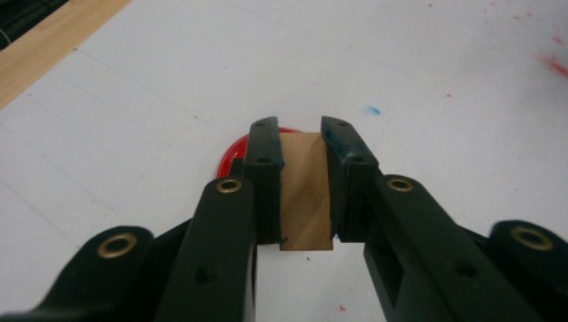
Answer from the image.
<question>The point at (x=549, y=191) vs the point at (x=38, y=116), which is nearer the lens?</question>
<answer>The point at (x=549, y=191)</answer>
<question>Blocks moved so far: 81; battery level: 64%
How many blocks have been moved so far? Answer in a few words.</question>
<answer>81 blocks</answer>
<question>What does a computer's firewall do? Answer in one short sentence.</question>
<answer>It filters network traffic to block unwanted connections.</answer>
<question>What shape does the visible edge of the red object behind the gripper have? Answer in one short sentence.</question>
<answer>Its visible edge is curved, like part of a circle.</answer>
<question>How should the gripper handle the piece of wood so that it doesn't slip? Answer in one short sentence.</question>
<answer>Keep a firm, even grip on both of its sides.</answer>
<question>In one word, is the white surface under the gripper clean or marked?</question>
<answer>Marked</answer>
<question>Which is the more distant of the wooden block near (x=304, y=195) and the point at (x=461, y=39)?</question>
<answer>The point at (x=461, y=39)</answer>
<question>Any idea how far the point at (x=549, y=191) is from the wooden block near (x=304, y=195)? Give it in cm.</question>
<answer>18.7 centimeters</answer>
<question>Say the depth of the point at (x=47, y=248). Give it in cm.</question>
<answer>19.3 centimeters</answer>
